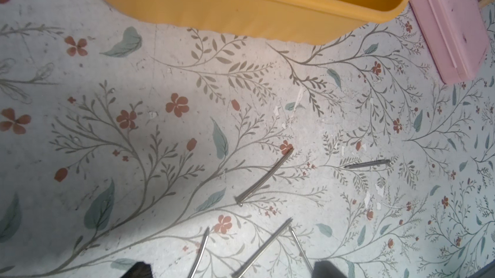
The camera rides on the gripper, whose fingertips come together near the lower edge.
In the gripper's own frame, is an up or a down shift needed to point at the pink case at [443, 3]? Up.
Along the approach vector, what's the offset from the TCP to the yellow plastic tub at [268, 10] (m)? 0.091 meters.
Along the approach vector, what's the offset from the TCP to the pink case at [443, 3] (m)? 0.232 meters.
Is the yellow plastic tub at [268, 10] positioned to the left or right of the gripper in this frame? Right.
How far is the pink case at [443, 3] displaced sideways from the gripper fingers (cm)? Right by 25.9 centimeters.
